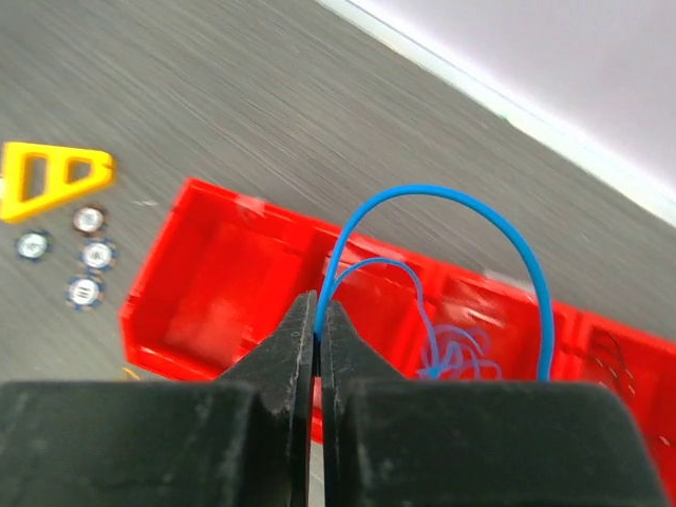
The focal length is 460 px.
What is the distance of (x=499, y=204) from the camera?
0.488 metres

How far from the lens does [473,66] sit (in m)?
0.527

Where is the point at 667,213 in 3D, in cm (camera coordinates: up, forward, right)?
(4.1, 47.9, 34.2)

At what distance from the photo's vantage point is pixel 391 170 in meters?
0.504

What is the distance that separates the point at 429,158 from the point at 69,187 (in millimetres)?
400

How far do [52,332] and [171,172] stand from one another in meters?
0.211

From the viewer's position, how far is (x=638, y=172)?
1.593ft

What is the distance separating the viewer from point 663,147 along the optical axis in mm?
445

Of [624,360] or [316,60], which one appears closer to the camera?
[624,360]

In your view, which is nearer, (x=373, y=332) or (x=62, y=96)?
(x=373, y=332)

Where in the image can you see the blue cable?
(468, 202)

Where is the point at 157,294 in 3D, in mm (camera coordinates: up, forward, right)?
(-38, 421, -168)

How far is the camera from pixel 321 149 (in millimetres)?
514

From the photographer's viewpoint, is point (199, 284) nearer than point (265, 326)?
No

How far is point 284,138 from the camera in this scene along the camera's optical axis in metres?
0.520

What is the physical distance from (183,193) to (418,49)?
33.3 cm

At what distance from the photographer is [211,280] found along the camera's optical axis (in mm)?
474

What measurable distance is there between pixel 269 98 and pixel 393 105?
14.5 cm
